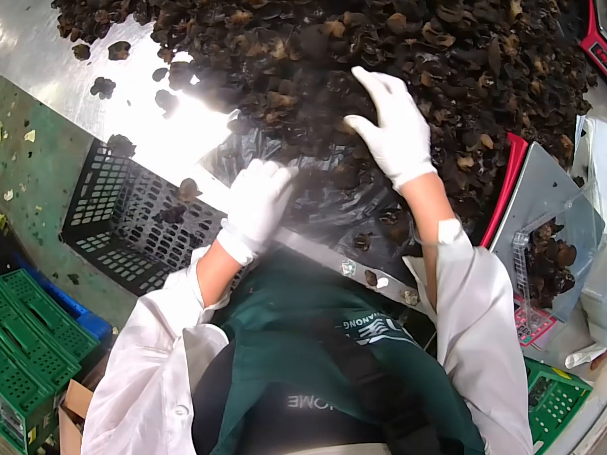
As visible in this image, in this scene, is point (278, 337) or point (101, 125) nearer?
point (278, 337)

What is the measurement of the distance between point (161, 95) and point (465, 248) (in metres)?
0.48

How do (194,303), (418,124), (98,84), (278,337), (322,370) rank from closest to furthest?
(322,370) → (278,337) → (418,124) → (194,303) → (98,84)

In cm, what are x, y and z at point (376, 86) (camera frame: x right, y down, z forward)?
(8.3, -15.7, 31.6)

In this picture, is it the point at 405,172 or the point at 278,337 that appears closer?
the point at 278,337

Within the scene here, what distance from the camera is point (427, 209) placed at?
0.31 metres

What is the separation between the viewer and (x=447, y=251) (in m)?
0.30

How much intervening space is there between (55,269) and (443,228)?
1.80 m

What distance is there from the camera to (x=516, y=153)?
397 mm

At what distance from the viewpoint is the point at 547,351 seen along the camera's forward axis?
538 mm

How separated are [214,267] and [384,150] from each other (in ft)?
0.80

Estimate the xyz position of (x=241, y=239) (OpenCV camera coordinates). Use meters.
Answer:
(-0.077, 0.016, 0.381)

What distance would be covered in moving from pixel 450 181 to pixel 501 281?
193 mm

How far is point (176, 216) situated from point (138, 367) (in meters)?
0.74

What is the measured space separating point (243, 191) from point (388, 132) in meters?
0.19

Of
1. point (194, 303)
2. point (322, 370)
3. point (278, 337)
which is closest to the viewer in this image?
point (322, 370)

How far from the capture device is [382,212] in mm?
472

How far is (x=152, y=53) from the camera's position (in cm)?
41.7

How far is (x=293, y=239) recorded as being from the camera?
468 millimetres

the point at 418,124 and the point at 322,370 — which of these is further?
the point at 418,124

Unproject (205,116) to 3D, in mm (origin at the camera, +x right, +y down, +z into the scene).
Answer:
(-151, -169, 436)

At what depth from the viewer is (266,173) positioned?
1.238 ft

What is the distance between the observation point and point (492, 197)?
0.44 m
